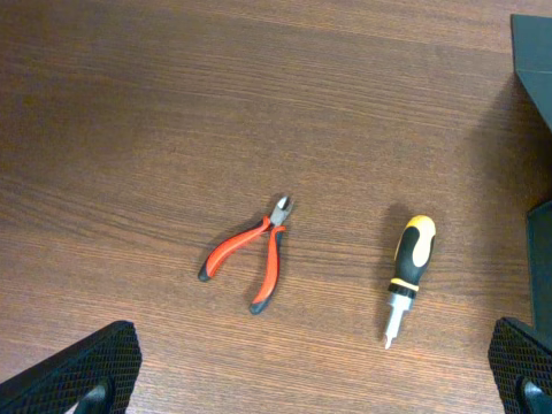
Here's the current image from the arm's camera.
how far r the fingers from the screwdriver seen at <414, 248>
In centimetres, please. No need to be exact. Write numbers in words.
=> Twenty-four centimetres
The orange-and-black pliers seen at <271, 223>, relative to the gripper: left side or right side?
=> Left
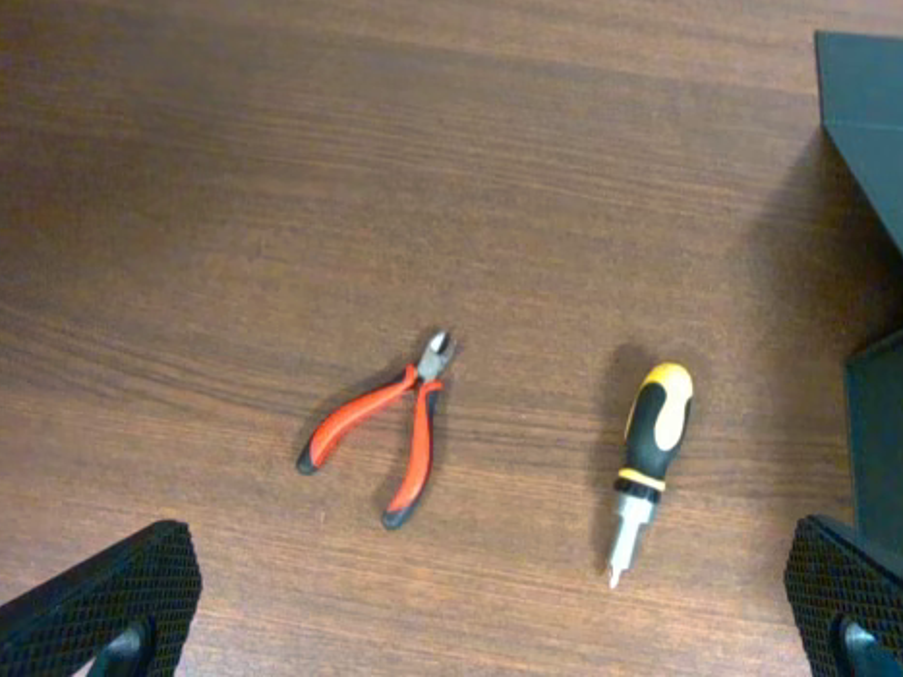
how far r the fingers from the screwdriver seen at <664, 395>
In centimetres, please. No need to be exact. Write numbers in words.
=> Twenty-five centimetres
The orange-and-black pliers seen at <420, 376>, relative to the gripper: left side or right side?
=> Left
